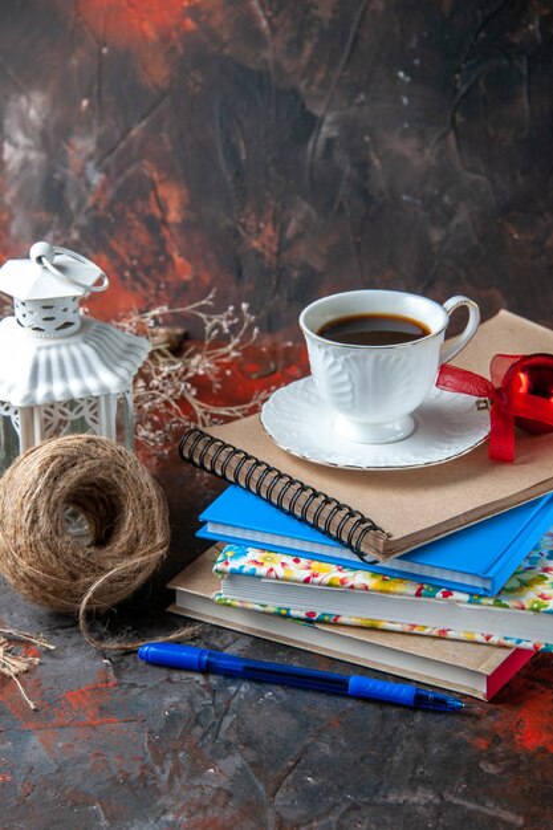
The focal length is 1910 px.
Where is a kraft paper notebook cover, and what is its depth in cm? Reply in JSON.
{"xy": [354, 642], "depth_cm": 93.1}
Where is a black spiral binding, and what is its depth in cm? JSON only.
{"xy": [277, 488], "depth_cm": 95.1}
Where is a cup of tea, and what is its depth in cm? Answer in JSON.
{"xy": [379, 357], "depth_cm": 95.1}
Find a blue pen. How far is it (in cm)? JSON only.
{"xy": [295, 675], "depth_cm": 91.6}
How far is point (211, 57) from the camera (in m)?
1.29
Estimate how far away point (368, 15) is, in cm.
125.7
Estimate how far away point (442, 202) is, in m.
1.30
